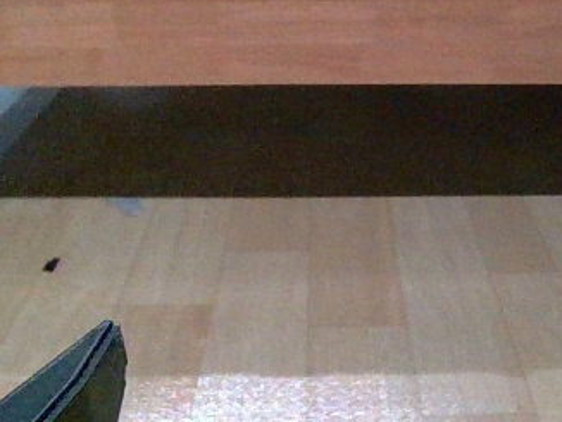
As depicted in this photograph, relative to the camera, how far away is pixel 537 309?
92.3 centimetres

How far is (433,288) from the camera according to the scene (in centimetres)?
97.5

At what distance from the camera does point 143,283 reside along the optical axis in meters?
1.022

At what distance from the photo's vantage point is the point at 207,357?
2.935ft

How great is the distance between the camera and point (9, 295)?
1.017 meters

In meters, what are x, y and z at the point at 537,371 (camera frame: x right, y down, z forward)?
(0.319, 0.200, 0.832)

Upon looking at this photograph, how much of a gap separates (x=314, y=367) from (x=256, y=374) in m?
0.073

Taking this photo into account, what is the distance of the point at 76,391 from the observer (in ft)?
0.289

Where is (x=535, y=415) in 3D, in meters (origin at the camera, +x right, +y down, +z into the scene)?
(0.293, 0.237, 0.771)

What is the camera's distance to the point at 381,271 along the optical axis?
39.81 inches

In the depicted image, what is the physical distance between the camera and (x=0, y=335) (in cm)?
95.1

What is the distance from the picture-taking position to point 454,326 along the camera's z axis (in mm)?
911

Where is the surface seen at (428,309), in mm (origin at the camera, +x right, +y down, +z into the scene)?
(205, 136, 940)
